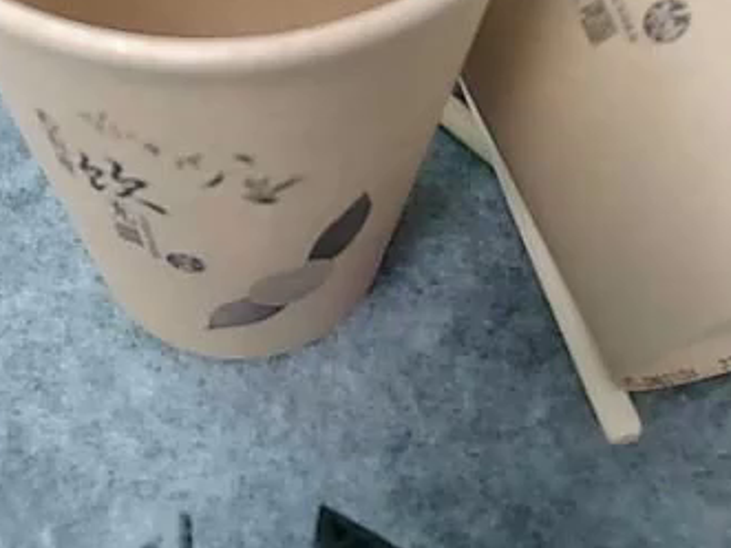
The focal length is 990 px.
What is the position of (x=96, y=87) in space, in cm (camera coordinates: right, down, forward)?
(-2.5, -1.7, 9.2)

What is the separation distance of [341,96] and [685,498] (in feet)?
0.31

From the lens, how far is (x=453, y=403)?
0.525 feet

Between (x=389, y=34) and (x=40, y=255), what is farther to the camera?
(x=40, y=255)

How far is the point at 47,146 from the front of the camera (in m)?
0.11

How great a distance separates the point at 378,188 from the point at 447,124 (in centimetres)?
6.2

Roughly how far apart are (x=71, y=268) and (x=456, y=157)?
0.07 metres

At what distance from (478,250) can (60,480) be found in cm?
7.9

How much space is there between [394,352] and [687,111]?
2.41 inches

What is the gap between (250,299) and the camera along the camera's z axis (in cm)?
13.8

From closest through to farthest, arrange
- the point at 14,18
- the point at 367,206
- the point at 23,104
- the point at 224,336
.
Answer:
the point at 14,18 < the point at 23,104 < the point at 367,206 < the point at 224,336

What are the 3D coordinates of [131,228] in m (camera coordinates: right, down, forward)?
(-0.029, -0.006, 0.122)

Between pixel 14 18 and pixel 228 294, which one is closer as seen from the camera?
pixel 14 18

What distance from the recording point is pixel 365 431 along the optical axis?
6.17 inches

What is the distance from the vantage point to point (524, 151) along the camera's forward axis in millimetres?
142

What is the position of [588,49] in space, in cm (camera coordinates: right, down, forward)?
(2.7, -2.7, 12.9)

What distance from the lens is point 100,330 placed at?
6.34 inches

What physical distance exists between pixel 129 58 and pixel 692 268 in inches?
2.79

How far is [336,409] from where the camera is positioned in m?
0.16

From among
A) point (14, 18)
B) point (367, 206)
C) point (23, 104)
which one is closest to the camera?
point (14, 18)

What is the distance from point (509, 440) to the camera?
0.16 metres

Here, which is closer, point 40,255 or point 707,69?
point 707,69

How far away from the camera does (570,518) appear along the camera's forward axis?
0.15 meters
